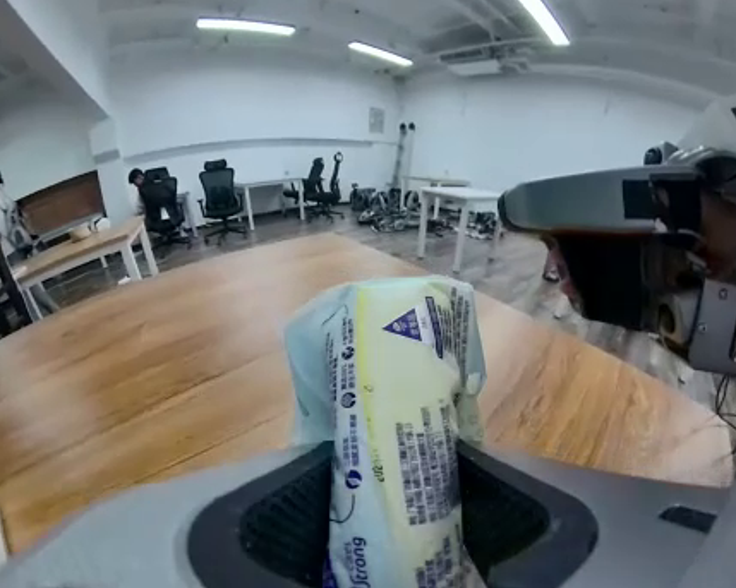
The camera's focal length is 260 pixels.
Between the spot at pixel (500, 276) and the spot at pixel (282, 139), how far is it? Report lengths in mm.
4559 mm.
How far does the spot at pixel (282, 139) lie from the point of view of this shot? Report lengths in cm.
456.1 cm.
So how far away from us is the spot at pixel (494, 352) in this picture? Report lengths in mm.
327 mm.
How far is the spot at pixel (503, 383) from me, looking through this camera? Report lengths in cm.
27.6 cm.
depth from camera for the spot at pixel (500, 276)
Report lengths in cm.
270.0 cm.
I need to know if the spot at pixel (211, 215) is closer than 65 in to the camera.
No.
